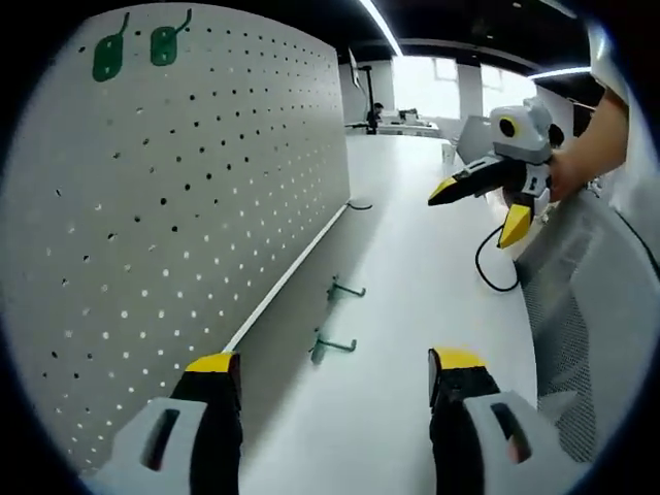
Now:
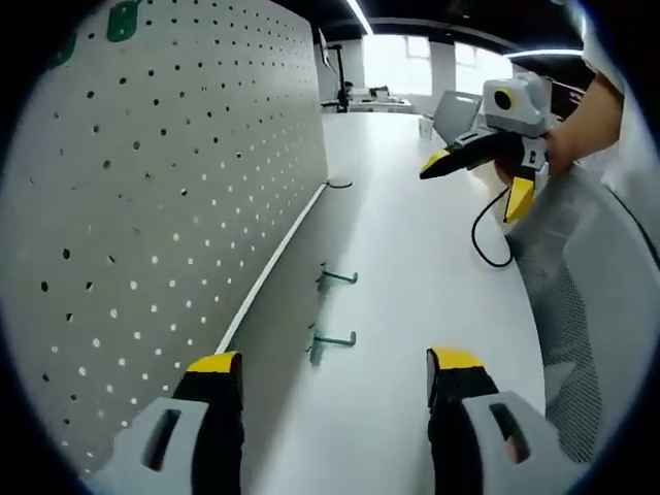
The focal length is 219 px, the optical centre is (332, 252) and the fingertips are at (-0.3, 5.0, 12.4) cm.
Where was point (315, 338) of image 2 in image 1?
[318, 341]
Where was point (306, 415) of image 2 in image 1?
[305, 412]
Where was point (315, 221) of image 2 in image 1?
[333, 239]
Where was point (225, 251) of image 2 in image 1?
[233, 270]
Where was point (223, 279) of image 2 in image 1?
[229, 295]
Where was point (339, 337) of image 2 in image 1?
[341, 343]
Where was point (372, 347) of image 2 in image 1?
[374, 353]
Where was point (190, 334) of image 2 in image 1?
[192, 341]
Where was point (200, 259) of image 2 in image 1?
[208, 275]
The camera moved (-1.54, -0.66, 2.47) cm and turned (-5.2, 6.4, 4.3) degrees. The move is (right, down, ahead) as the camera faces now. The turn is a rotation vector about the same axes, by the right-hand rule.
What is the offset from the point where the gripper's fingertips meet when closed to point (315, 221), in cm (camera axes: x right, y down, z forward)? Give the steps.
Match in image 1: (333, 239)
Lens distortion: small
Without the rotation = (333, 239) rotated by (5.2, -6.4, -4.3) degrees = (307, 220)
Parallax in x = 307 - 315 = -8 px, too small to triangulate
Depth: about 36.1 cm
Right of the camera = (x - centre x) * depth / focal length = (315 - 332) * 36.1 / 219 = -2.8 cm
Down from the camera = (y - centre y) * depth / focal length = (221 - 252) * 36.1 / 219 = -5.1 cm
From the fingertips = (right, down, depth) - fingertips = (-2.8, -5.1, 36.1) - (-0.3, 5.0, 12.4) = (-2.5, -10.1, 23.7) cm
Would the fingertips close on that exact spot? no
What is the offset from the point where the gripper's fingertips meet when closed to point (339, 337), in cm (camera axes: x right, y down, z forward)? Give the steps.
Match in image 1: (341, 343)
Lens distortion: too large to triangulate
Depth: about 20.4 cm
Right of the camera: about 0.7 cm
Down from the camera: about 8.4 cm
From the fingertips = (right, down, depth) - fingertips = (0.7, 8.4, 20.4) - (-0.3, 5.0, 12.4) = (1.0, 3.4, 8.0) cm
Would the fingertips close on that exact spot? no
